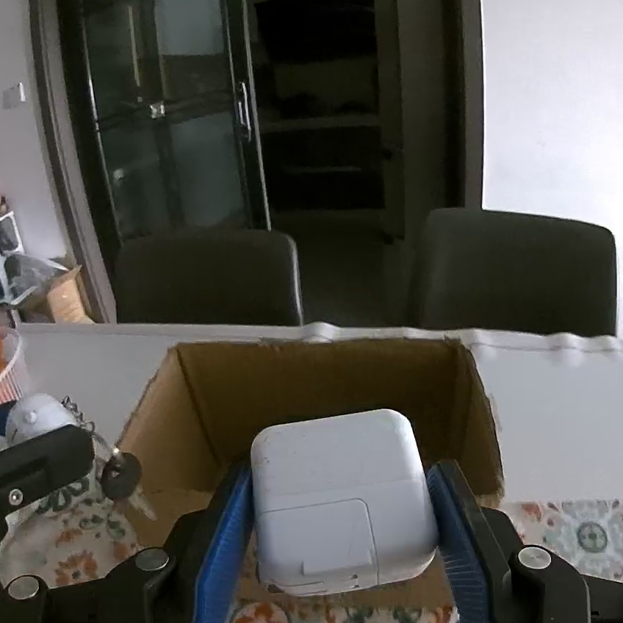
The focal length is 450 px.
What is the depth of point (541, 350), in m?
0.57
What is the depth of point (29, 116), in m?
1.28
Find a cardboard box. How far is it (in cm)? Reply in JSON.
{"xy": [209, 399], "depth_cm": 37.9}
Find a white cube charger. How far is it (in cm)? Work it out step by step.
Position in the image: (339, 488)
Endpoints: (255, 517), (427, 490)
Size in the image = √((427 - 255)² + (517 - 490)²) = 174 px
True size ≈ 4.2 cm
Depth = focal length · true size / size in the image = 450 · 4.2 / 174 = 10.9 cm
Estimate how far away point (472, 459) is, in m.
0.30
